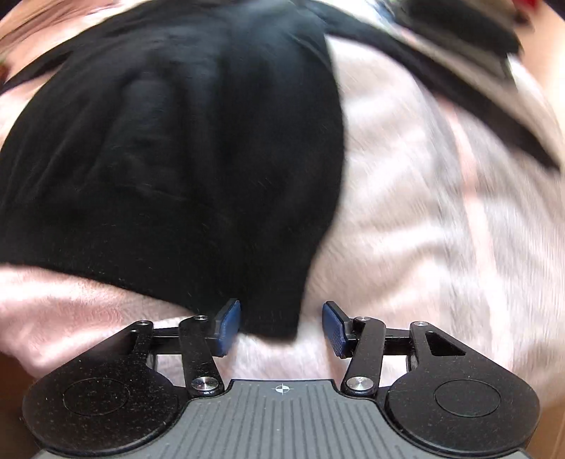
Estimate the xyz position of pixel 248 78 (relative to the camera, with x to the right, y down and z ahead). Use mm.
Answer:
(-27, -137, 188)

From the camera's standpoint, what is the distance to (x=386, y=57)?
0.24 m

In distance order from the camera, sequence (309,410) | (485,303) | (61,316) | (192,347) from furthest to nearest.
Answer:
(485,303)
(61,316)
(192,347)
(309,410)

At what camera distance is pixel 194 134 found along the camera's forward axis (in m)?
0.17

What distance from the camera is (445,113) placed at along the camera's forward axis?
22.3 centimetres

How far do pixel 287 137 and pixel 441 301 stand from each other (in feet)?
0.50

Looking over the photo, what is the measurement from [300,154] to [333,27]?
248 mm

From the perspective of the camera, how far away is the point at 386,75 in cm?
22.2

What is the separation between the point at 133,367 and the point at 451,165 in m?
0.26

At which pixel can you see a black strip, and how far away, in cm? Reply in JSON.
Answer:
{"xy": [458, 89], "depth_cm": 24.3}

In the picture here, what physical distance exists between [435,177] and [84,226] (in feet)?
0.89

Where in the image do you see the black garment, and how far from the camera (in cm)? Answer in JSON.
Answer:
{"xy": [176, 159], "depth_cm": 16.6}

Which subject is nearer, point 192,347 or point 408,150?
point 192,347

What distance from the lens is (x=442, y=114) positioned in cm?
22.0

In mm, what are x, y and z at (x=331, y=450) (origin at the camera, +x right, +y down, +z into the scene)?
(9, 39, 38)

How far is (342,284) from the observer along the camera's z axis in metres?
0.15

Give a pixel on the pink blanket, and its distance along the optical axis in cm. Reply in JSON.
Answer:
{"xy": [441, 211], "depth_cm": 17.6}

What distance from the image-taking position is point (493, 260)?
167 mm

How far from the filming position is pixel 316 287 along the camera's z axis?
0.15 m
